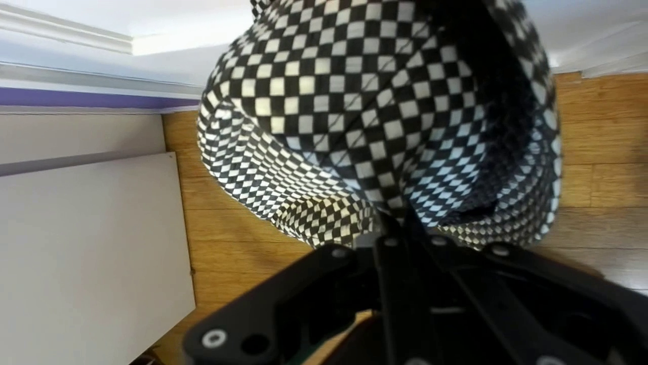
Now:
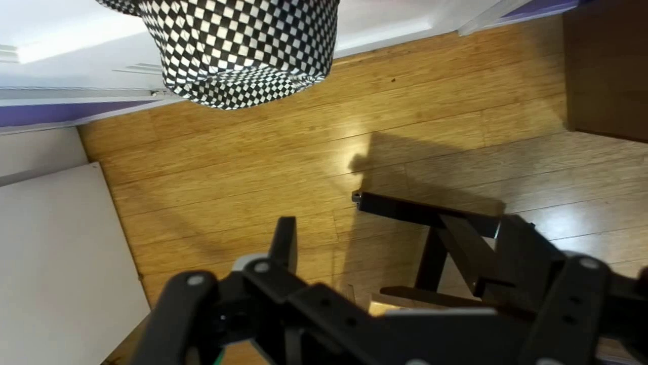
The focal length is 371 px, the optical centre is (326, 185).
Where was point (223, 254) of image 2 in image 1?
[276, 266]
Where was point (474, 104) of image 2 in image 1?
[585, 156]
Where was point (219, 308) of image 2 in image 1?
on the gripper
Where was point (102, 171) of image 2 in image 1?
[176, 161]
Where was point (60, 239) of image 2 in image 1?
[127, 223]
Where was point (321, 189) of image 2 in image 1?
hidden
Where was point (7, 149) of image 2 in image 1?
[97, 129]
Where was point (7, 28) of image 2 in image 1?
[128, 14]
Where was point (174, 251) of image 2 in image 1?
[229, 253]
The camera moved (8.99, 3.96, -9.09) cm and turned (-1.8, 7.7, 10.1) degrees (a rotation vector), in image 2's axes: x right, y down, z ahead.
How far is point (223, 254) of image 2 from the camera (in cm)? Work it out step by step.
Same point in image 1: (276, 266)
Lens distortion: small
Corrected for the turn = (276, 266) rotated by (1.8, -7.7, -10.1) degrees = (239, 268)
Disparity in x = 239 − 223 = 16 px
Pixels from centre = 239 − 326 = -87 px
Depth = (focal length × move right − pixels from centre × move ahead) ÷ disparity = (371 × 8.99 − (-87) × (-9.09)) ÷ 16 = (3335.29 − 790.83) ÷ 16 = 2544.46 ÷ 16 = 159.0 cm
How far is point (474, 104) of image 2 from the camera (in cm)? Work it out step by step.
Same point in image 1: (585, 156)
Lens distortion: small
Corrected for the turn = (585, 156) rotated by (1.8, -7.7, -10.1) degrees = (509, 109)
Disparity in x = 509 − 474 = 35 px
Pixels from centre = 509 − 326 = 183 px
Depth = (focal length × move right − pixels from centre × move ahead) ÷ disparity = (371 × 8.99 − 183 × (-9.09)) ÷ 35 = (3335.29 − (-1663.47)) ÷ 35 = 4998.76 ÷ 35 = 142.8 cm
